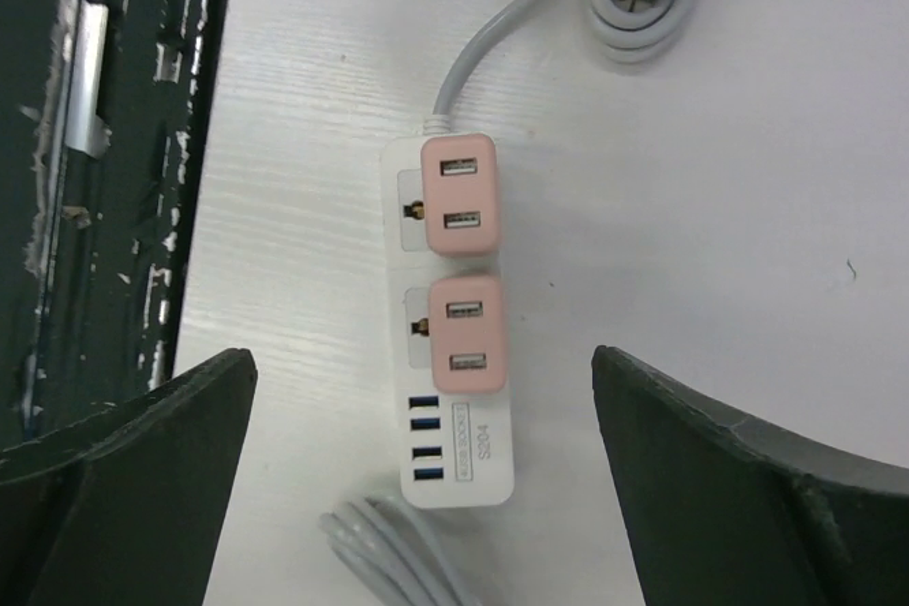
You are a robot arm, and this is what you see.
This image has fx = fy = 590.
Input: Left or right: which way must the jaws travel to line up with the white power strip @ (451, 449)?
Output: right
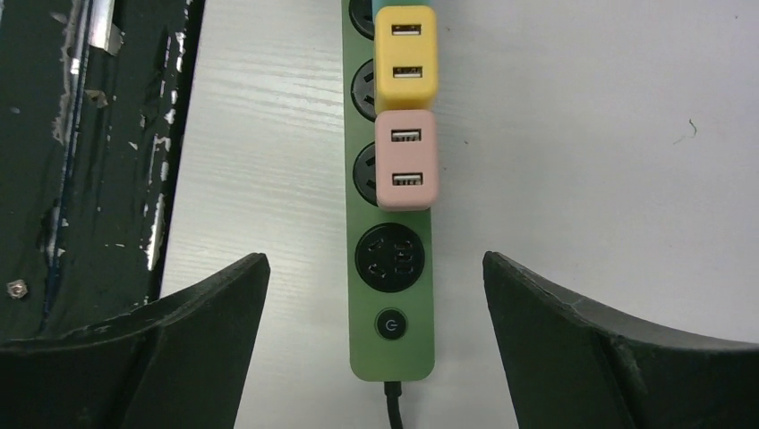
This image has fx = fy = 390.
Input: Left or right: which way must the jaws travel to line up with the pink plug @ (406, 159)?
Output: right
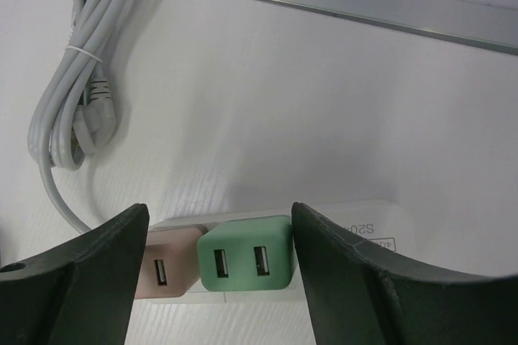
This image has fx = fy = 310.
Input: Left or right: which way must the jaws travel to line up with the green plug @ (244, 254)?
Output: right
